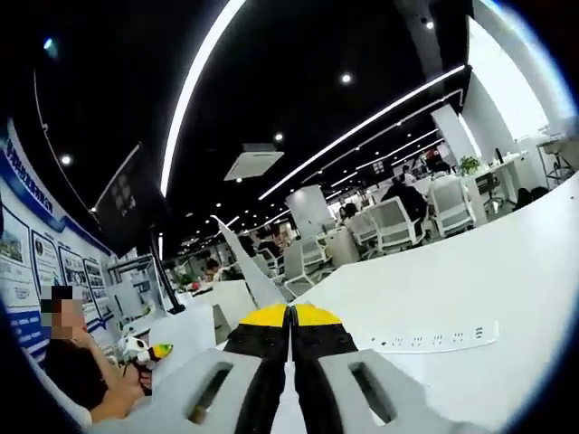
Where along the depth axis is the white power strip at (x=433, y=337), counting from the camera?
Options: 0.45 meters | 0.22 meters
Answer:
0.22 meters
Estimate the true distance between the white power strip at (x=433, y=337) and the point at (x=163, y=161).
Options: 20.57 meters | 10.81 meters | 2.99 meters | 5.68 meters
Answer:
2.99 meters
The point at (x=362, y=258) from the point at (x=432, y=140), distance?
Options: 2.34 meters | 4.54 meters
Answer:
4.54 meters
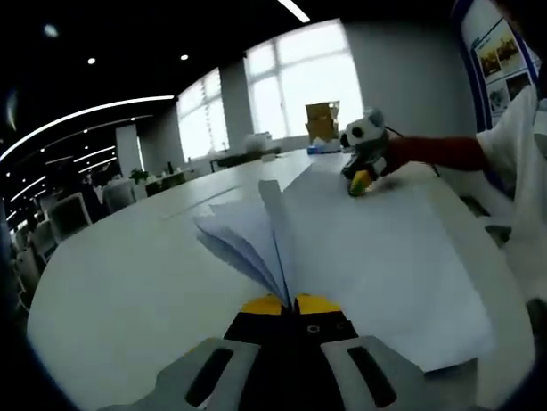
Where along the depth axis is the point at (x=253, y=168), counting from the camera?
Options: 1.99 meters | 0.99 meters
Answer:
0.99 meters
Estimate the true distance between the brown box at (x=321, y=124) and the point at (x=262, y=175).
Options: 1.13 meters | 0.36 meters | 0.20 meters | 0.64 meters
Answer:
1.13 meters
The point at (x=303, y=115) from the point at (x=185, y=123), distance?
Options: 3.02 meters | 5.97 meters | 2.15 meters | 4.25 meters
Answer:
3.02 meters
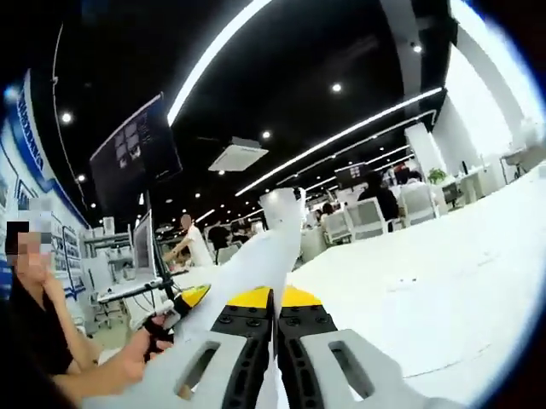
Where along the depth axis is the hanging screen at (x=132, y=153), counting from the camera?
Options: 0.33 meters | 0.19 meters | 0.58 meters
Answer:
0.58 meters
Estimate the true distance between the hanging screen at (x=132, y=153) and the point at (x=420, y=203).
Options: 2.71 meters | 3.85 meters
Answer:
2.71 meters
The point at (x=392, y=265) from the point at (x=376, y=125), distance?
Options: 1.33 meters | 5.06 meters | 2.59 meters
Answer:
5.06 meters
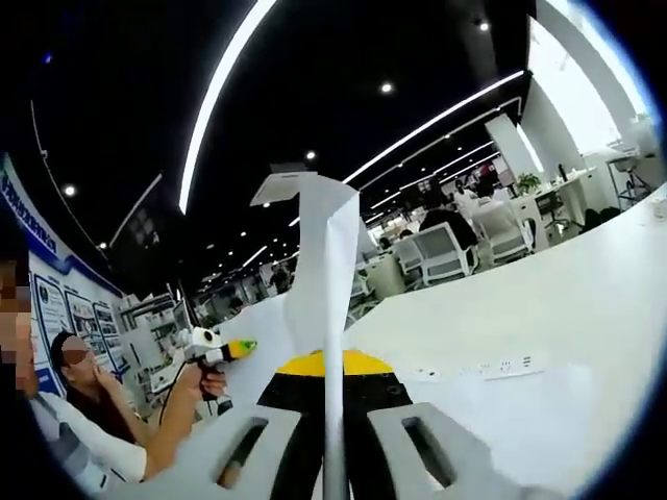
Where along the depth axis is the point at (x=461, y=320), counting from the camera?
Options: 0.29 meters | 0.51 meters
Answer:
0.51 meters
Estimate the true distance between the point at (x=461, y=320) and the point at (x=331, y=367).
Options: 0.35 meters | 0.21 meters | 0.57 meters | 0.93 meters
Answer:
0.57 meters
The point at (x=152, y=301) from the point at (x=424, y=359), distance?
Options: 5.52 meters | 3.89 meters | 7.83 meters | 2.74 meters
Answer:
5.52 meters
